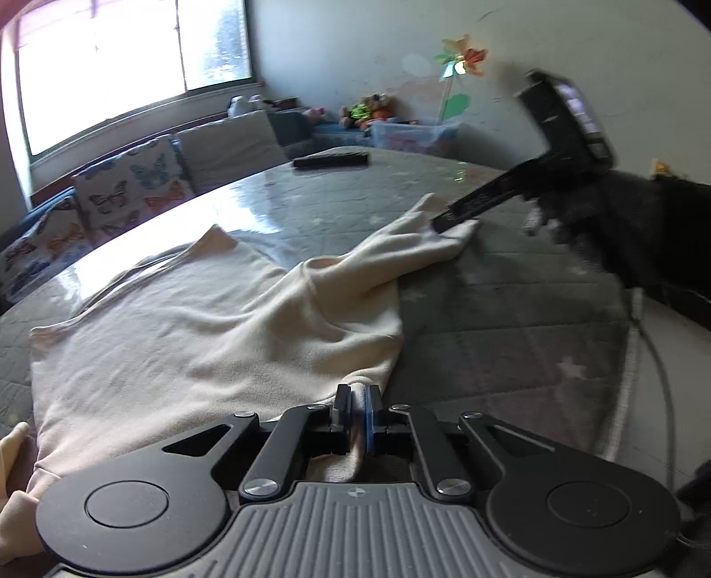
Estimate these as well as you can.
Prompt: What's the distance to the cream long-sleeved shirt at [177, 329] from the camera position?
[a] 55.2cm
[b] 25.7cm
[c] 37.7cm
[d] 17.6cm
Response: b

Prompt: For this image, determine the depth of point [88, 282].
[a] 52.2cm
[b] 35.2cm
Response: b

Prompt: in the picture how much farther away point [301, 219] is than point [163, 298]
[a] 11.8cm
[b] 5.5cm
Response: a

